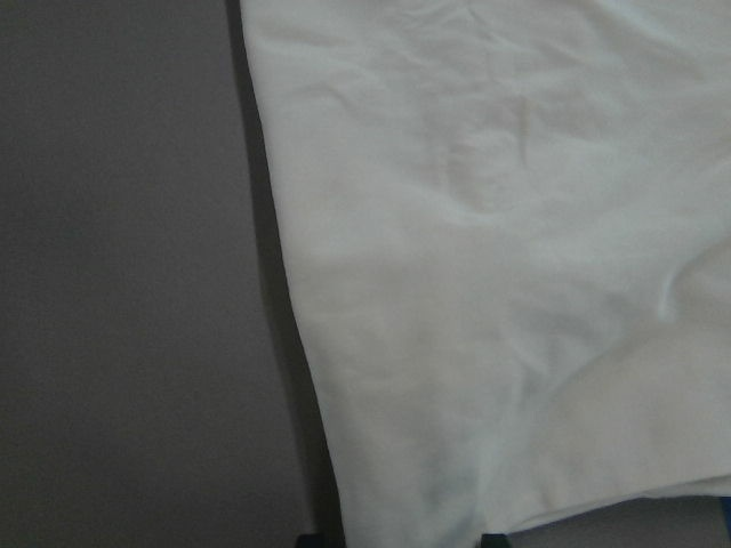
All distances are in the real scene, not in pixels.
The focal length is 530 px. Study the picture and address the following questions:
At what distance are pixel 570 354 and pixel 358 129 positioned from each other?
0.340 feet

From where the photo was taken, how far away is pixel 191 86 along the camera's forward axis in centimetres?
18.3

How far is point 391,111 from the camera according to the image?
190 millimetres

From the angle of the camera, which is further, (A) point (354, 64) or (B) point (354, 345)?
(A) point (354, 64)

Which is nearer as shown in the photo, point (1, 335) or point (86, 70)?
point (1, 335)

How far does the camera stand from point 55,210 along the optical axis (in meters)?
0.164

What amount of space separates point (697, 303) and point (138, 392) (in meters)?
0.190

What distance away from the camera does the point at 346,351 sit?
0.526 feet

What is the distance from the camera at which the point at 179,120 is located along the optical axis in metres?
0.179

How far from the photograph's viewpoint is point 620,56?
22.0cm

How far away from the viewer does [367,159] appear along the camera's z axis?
0.597ft

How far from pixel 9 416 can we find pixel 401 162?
0.465 feet

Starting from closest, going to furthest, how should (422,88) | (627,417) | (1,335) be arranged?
1. (1,335)
2. (627,417)
3. (422,88)

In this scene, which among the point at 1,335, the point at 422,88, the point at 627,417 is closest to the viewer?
the point at 1,335

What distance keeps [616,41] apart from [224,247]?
182 mm

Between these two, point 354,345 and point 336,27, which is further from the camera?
point 336,27

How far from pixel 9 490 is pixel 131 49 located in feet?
0.469

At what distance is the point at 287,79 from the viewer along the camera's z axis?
0.185 metres

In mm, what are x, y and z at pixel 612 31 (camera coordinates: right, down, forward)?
(104, -103, 223)

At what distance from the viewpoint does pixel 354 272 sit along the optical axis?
16.7 cm

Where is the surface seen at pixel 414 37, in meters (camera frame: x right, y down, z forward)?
(0.018, -0.091, 0.201)

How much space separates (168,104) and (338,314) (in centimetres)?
9.3

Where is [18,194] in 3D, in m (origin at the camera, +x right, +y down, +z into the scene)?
(-0.107, -0.025, 0.163)
